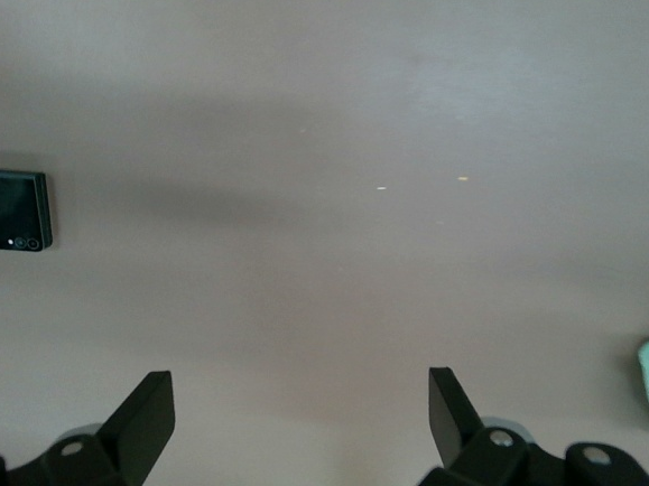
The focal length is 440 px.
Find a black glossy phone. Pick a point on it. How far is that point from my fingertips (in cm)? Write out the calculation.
Where the fingertips would meet: at (301, 376), depth ~ 16.4 cm
Black glossy phone: at (7, 199), depth ~ 43.7 cm
Forward = object depth - fingertip depth = 43.7 - 16.4 = 27.3 cm
Right of the fingertips ~ -31.7 cm
Down from the fingertips ~ -7.9 cm
Distance = sqrt(forward**2 + right**2 + down**2) = sqrt(27.3**2 + (-31.7)**2 + (-7.9)**2) = 42.6 cm
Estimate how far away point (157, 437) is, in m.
0.14
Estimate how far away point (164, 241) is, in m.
0.46
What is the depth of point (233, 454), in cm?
53.9
